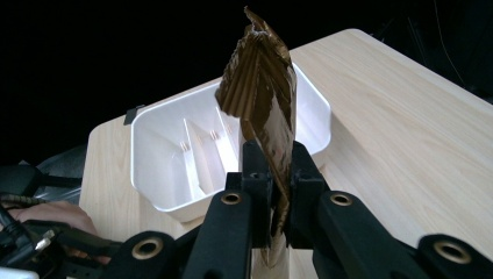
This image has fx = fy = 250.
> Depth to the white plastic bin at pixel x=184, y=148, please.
40.1 centimeters.
